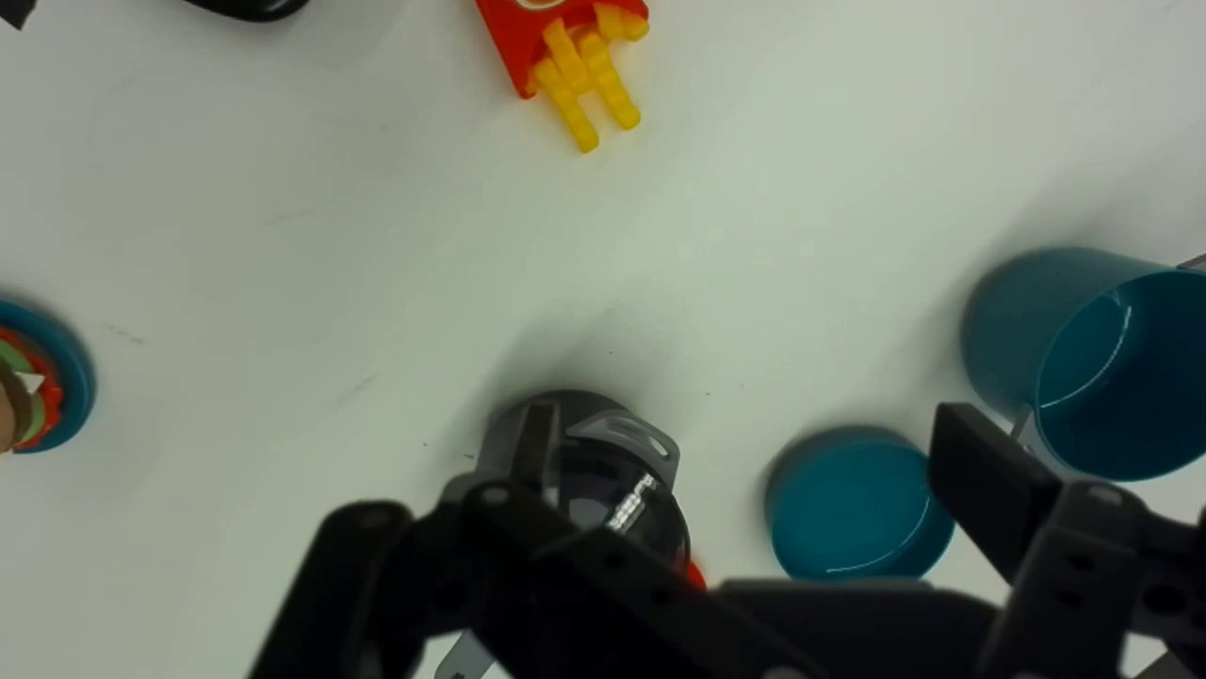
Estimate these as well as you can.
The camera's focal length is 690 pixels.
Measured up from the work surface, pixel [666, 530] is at 3.8 inches.
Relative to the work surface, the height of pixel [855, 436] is 0.6 inches.
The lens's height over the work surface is 15.5 inches.
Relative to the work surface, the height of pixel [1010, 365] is 2.0 inches.
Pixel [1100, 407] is 1.2 inches above the work surface.
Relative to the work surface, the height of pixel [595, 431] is 3.0 inches.
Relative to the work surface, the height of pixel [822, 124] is 0.0 inches.
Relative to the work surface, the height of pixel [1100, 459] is 3.0 inches.
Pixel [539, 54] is 1.0 inches above the work surface.
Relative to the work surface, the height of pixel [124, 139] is 0.0 inches.
